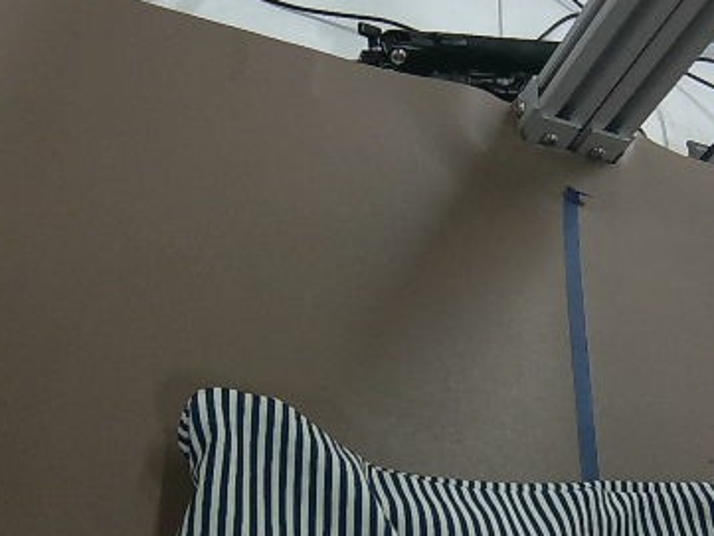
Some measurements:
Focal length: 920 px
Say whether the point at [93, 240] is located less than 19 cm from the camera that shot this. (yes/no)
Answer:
no
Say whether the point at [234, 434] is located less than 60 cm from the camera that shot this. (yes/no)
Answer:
yes
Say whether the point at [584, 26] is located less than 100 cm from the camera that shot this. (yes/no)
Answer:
yes
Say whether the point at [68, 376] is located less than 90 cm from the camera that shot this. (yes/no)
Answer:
yes
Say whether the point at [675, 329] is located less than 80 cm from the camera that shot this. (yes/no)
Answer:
yes
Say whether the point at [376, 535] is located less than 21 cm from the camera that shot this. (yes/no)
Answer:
no
